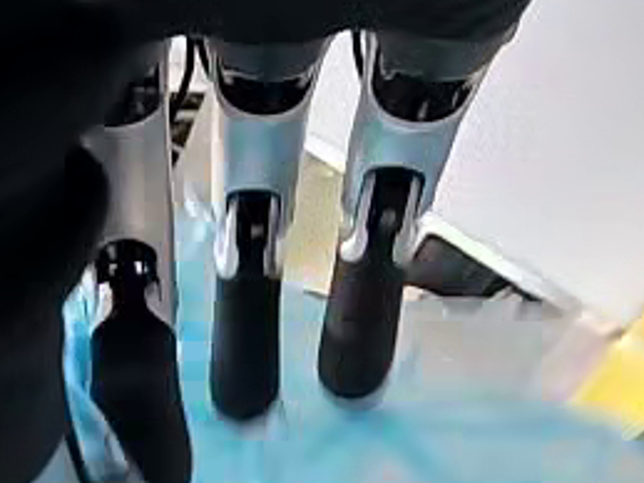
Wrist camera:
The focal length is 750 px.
depth of point (83, 262)
Give it in inches. Leave out the unit.
=> 2.9
Find the distance between point (463, 16) and point (83, 262). Give it in inches. Leave out the unit.
=> 1.8
Pick the farther one: point (274, 359) or point (147, 205).
=> point (274, 359)
Given point (239, 459) and point (463, 16), return the one closer to the camera.
=> point (463, 16)
Is point (239, 280) set back farther from the camera than point (31, 133)?
=> yes
